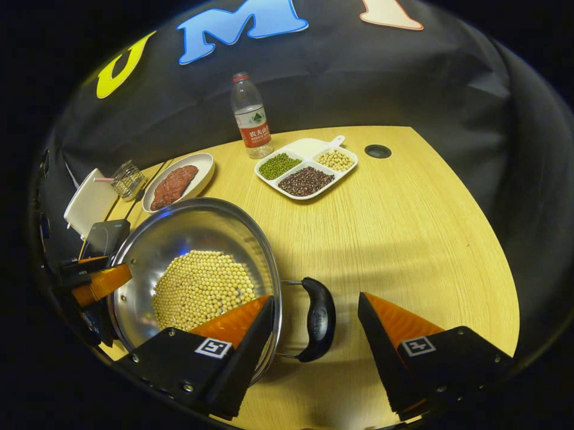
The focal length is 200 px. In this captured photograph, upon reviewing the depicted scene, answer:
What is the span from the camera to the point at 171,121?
0.450 m

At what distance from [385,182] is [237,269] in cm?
26.0

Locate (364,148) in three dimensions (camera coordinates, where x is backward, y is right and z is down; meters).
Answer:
(-0.348, 0.154, -0.158)

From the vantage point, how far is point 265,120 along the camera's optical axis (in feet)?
1.149

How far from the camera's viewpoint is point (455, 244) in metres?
0.170

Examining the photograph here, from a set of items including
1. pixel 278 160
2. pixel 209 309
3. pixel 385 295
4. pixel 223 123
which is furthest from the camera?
pixel 223 123

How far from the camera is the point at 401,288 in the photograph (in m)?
0.162

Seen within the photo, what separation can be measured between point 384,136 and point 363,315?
42.9 centimetres

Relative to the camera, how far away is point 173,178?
390 millimetres

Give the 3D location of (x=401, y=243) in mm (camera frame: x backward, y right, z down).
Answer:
(-197, 136, 39)

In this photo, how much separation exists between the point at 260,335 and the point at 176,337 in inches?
2.14

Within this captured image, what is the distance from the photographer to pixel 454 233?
0.590ft

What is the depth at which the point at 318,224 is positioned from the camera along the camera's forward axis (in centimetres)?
24.8

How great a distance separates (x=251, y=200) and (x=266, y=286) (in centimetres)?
17.7

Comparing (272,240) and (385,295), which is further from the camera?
(272,240)

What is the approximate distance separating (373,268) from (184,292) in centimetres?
24.4

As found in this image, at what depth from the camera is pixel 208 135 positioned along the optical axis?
1.638ft

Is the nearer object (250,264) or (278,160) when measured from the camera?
(250,264)

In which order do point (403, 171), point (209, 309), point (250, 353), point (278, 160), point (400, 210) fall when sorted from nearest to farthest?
1. point (250, 353)
2. point (209, 309)
3. point (400, 210)
4. point (403, 171)
5. point (278, 160)

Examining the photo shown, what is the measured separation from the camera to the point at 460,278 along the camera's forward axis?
0.463 feet

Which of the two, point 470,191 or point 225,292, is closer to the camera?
point 225,292

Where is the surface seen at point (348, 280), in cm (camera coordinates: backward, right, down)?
(-18.7, 6.4, 8.1)

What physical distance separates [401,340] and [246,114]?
41.4 cm
